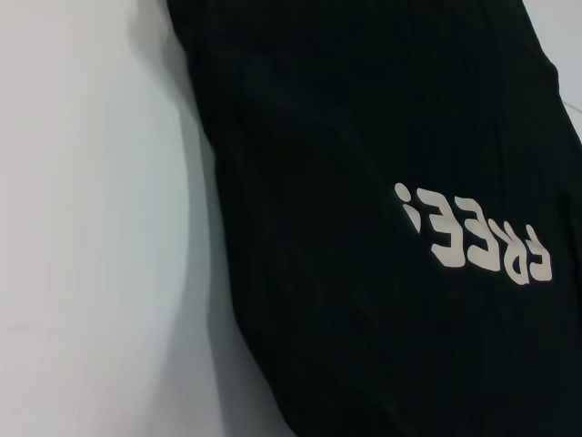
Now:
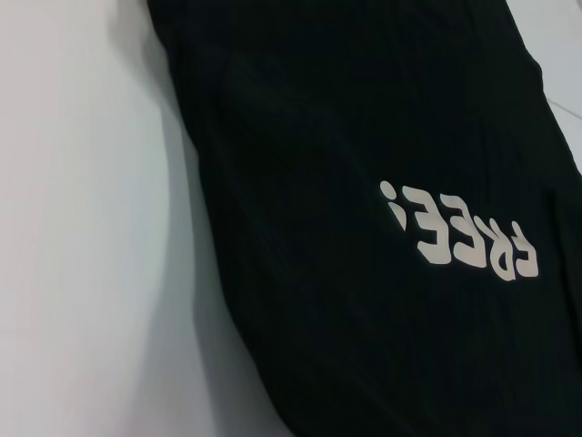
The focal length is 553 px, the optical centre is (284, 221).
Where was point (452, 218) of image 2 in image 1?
[466, 220]
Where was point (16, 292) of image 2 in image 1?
[37, 289]
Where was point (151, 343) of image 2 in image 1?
[167, 342]
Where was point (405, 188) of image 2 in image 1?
[419, 190]
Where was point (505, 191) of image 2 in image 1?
[519, 194]
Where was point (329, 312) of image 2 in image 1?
[343, 314]
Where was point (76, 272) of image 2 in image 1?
[96, 270]
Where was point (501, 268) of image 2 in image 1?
[515, 271]
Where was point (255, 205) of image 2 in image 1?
[270, 206]
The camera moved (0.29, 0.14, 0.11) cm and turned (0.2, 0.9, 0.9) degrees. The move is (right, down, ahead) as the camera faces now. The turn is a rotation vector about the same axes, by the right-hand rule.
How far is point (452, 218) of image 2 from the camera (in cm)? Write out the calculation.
In image 1: (466, 220)
Lens distortion: small
Corrected for the turn = (466, 220) rotated by (-0.2, -0.9, -0.9) degrees = (456, 219)
Parallax in x = 456 - 452 = 4 px, too small to triangulate
Estimated depth ≈ 37.3 cm
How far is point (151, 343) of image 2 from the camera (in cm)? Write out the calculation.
In image 1: (167, 342)
Lens distortion: small
Corrected for the turn = (167, 342) rotated by (-0.2, -0.9, -0.9) degrees = (160, 346)
Parallax in x = 160 - 151 = 9 px, too small to triangulate
Estimated depth ≈ 20.2 cm
